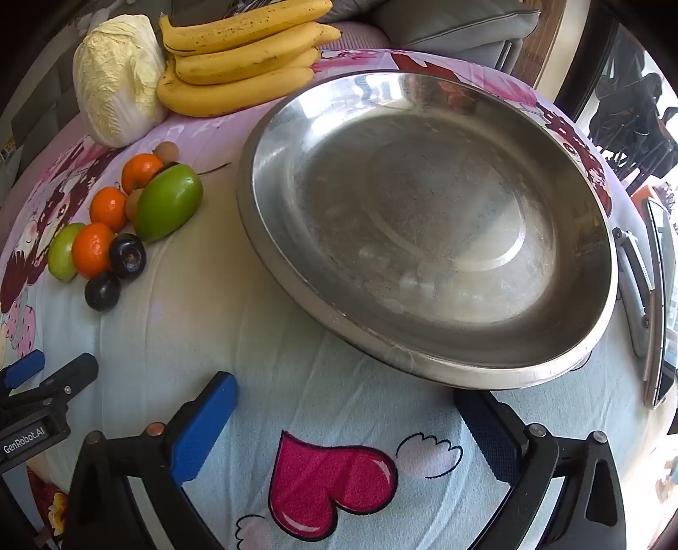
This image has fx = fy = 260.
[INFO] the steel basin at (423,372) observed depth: 0.076 metres
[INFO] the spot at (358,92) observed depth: 0.154 metres
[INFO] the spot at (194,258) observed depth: 0.125 metres
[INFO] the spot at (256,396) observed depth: 0.099 metres
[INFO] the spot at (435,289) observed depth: 0.119 metres
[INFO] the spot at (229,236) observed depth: 0.130 metres
